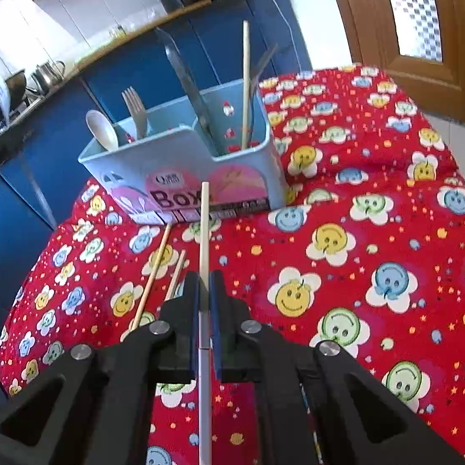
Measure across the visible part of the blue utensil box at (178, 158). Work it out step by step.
True size: about 12.5 cm
Edge pixels: (162, 104), (198, 220)
Apparent size = sqrt((198 - 162)^2 + (220 - 104)^2) = 121 px
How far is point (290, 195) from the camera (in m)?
0.262
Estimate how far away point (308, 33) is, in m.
1.126
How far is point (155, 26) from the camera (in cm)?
69.0
